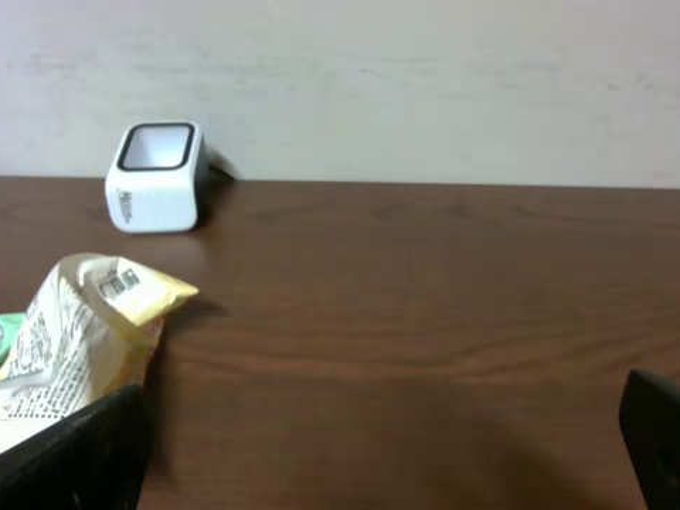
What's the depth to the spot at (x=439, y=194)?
Around 572 mm
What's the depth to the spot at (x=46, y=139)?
Around 623 mm
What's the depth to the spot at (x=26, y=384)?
Around 237 mm
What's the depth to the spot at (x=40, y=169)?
Around 646 mm
